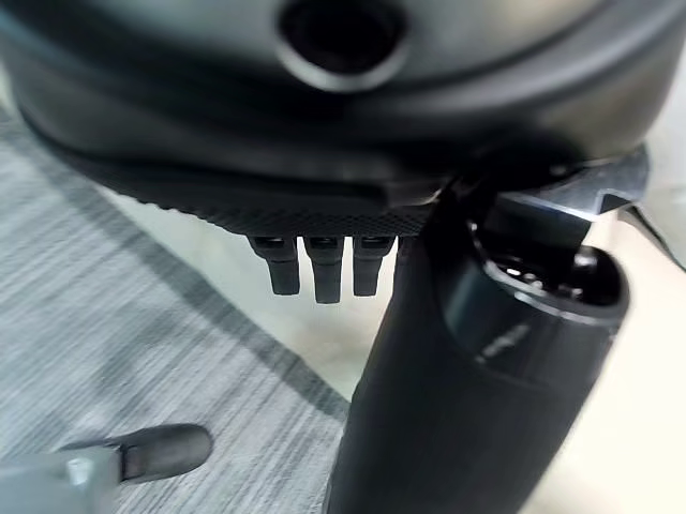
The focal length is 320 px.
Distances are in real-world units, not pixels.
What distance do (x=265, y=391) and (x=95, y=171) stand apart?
0.587m

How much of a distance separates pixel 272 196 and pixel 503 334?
2.10 inches

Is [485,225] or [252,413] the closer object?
[485,225]

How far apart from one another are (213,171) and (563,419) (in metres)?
0.088

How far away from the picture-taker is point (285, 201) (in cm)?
6.8

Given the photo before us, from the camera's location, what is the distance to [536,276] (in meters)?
0.066

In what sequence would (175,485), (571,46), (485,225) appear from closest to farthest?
(571,46), (485,225), (175,485)

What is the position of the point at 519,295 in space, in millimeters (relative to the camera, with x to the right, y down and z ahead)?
(29, 5, 59)

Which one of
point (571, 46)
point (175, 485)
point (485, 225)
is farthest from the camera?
point (175, 485)

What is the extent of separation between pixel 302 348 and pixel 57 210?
1.574ft

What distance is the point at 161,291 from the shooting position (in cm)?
56.1

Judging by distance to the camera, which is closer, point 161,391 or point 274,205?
point 274,205

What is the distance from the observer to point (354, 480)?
94 mm

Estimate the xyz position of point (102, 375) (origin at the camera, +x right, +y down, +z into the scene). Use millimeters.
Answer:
(-398, 165, 503)

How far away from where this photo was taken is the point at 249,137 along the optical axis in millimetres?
56

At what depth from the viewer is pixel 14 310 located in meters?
0.484

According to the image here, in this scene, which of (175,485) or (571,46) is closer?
(571,46)

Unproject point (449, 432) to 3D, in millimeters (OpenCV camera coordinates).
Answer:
(21, 37, 74)

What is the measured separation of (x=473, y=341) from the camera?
66mm

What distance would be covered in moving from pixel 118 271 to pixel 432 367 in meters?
0.639

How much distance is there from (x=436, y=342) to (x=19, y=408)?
2.169 feet

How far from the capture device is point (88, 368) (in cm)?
49.9

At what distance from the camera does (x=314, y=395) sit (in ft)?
2.026
